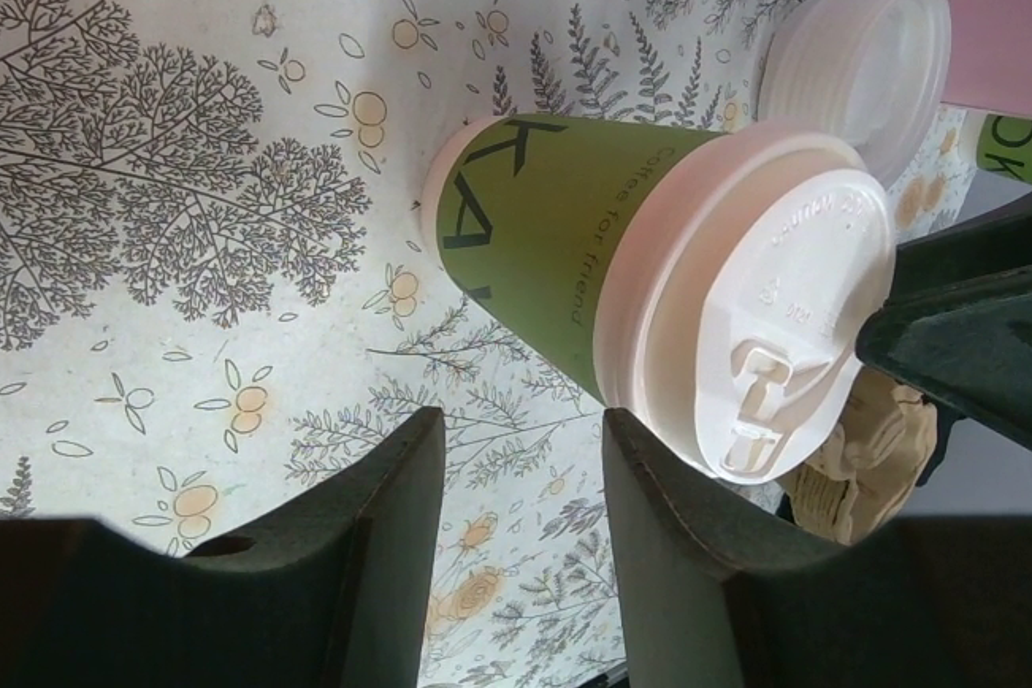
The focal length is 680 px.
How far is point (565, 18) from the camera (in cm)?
23.5
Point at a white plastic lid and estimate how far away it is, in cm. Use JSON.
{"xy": [856, 62], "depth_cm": 27.9}
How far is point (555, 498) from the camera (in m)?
0.342
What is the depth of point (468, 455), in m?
0.288
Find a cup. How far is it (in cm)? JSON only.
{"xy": [674, 252], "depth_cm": 13.6}
